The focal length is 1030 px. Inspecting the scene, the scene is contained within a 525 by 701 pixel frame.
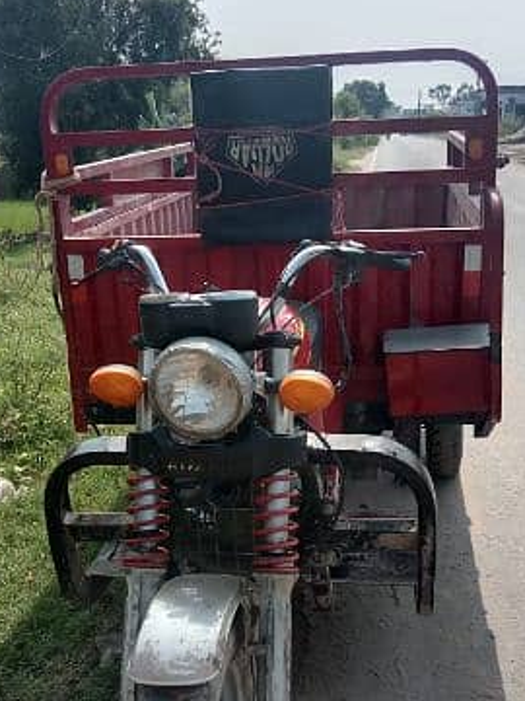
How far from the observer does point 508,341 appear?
847 cm

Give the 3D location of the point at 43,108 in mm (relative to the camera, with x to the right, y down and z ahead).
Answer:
(-881, -971, 4204)

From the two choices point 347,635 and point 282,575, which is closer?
point 282,575

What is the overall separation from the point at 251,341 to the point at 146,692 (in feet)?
3.09

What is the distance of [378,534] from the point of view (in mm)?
3225

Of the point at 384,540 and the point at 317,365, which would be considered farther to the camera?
the point at 317,365

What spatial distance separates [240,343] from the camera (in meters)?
2.75

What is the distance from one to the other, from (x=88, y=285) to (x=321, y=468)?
4.96ft

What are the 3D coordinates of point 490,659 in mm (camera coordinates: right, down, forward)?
(853, 1149, 3775)

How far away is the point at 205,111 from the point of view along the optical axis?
412cm

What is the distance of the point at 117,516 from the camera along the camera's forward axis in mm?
3296

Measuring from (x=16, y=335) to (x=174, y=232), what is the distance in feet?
7.65

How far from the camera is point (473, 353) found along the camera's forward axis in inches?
155

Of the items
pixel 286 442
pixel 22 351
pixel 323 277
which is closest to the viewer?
pixel 286 442

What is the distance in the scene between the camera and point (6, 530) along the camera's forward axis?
4.76 meters

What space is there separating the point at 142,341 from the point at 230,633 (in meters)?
0.83

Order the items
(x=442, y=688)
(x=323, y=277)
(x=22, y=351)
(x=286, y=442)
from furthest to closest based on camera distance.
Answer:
(x=22, y=351) > (x=323, y=277) > (x=442, y=688) > (x=286, y=442)

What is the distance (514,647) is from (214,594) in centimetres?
165

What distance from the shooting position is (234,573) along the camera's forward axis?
297 centimetres

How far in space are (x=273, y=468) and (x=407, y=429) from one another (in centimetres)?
154

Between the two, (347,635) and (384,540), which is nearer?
(384,540)

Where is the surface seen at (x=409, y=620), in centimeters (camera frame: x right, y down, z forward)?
(59, 109, 410)

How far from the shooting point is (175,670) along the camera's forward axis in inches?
96.2
